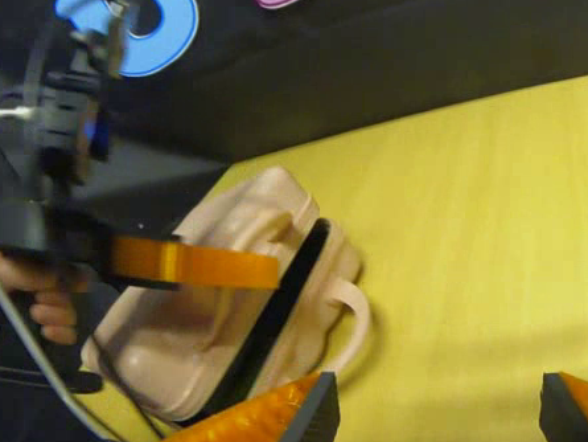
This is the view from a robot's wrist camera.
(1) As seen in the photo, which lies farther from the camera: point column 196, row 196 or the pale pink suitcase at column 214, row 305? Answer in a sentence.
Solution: It's point column 196, row 196.
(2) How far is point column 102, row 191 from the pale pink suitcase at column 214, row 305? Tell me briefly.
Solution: ~813 mm
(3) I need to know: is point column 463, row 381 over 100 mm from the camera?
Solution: yes
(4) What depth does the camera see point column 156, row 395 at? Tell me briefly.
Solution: Around 311 mm.
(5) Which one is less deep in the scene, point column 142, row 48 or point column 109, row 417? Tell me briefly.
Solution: Should be point column 109, row 417.
